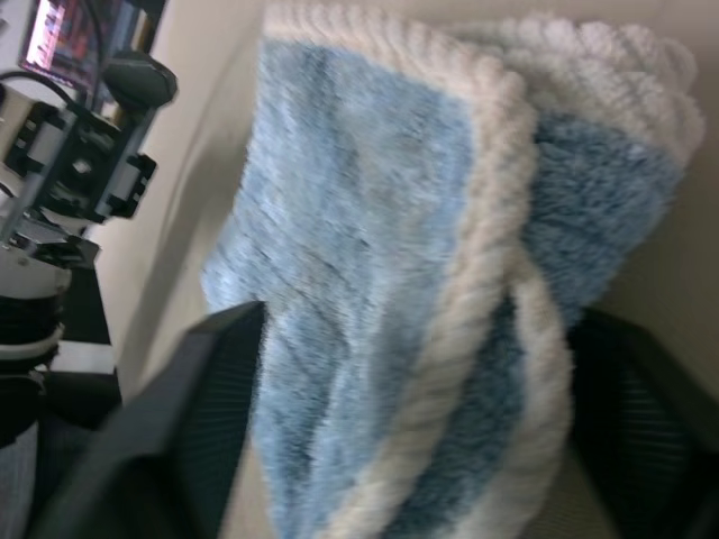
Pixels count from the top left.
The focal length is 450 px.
* **farther one between pixel (17, 151) and pixel (320, 85):** Pixel (17, 151)
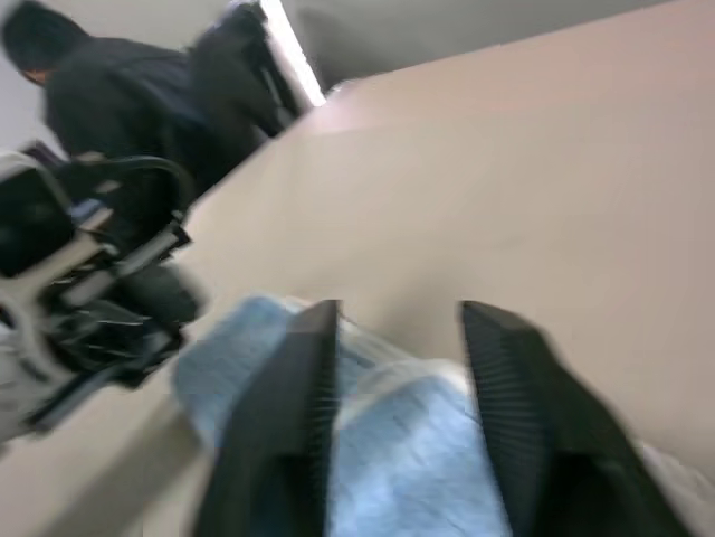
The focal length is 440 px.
* **farther one between pixel (476, 360) and pixel (535, 396):** Pixel (476, 360)
